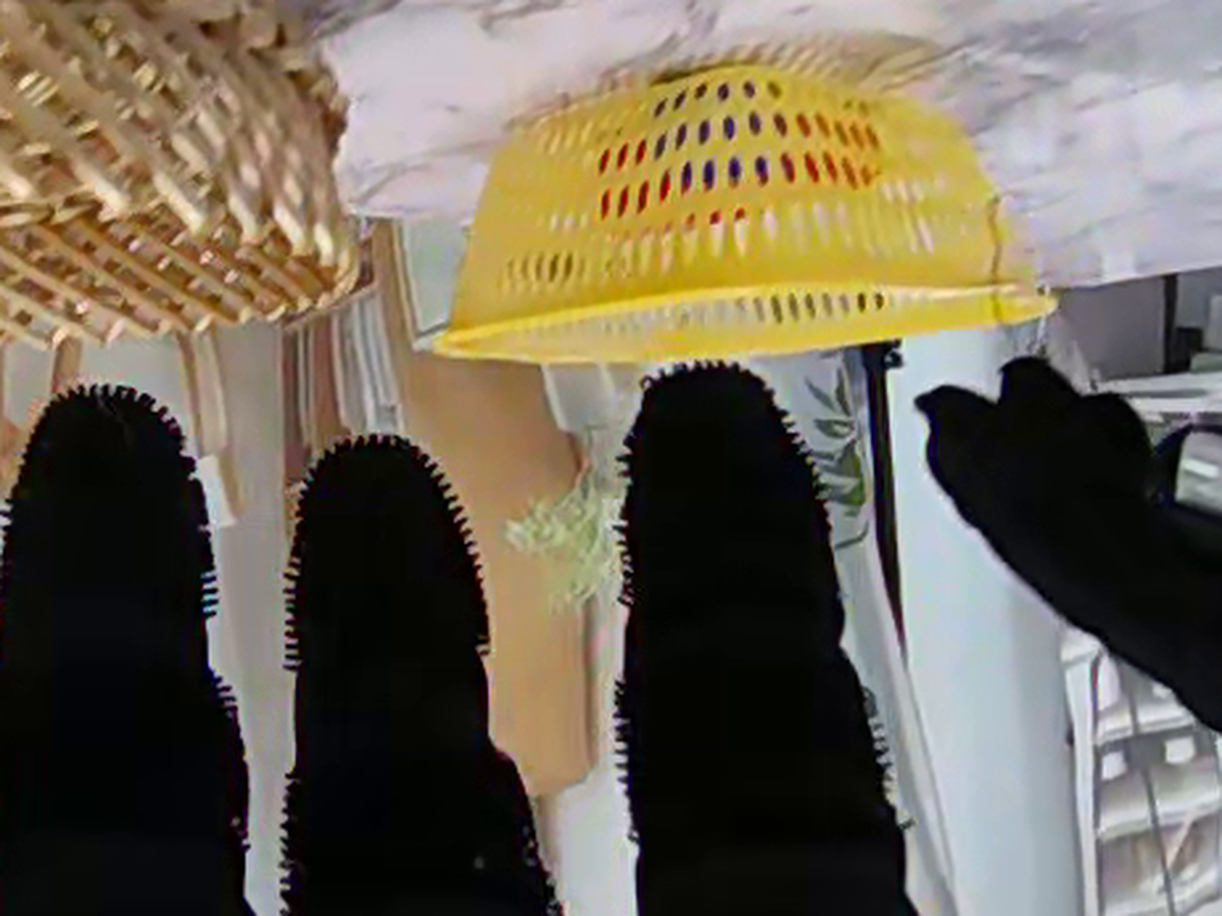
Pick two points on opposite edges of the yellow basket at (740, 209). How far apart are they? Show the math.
True span ≈ 15.4 cm
Opposite edges: (473, 227), (995, 193)
Span in pixels = √((995 - 473)² + (227 - 193)²) = 523 px
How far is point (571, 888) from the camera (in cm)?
112.0
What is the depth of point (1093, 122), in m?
0.504
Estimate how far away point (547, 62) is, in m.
0.406
